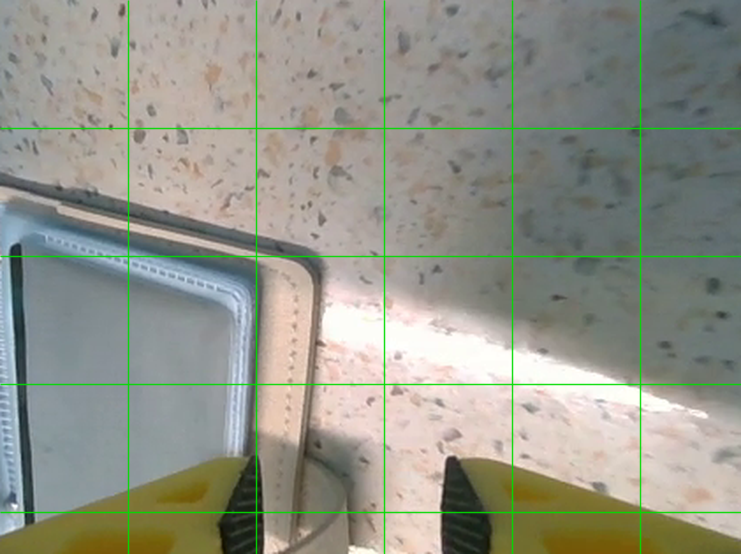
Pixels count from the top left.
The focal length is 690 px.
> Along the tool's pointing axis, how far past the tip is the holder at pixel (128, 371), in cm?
5
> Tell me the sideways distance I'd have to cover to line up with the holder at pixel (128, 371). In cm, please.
left 5
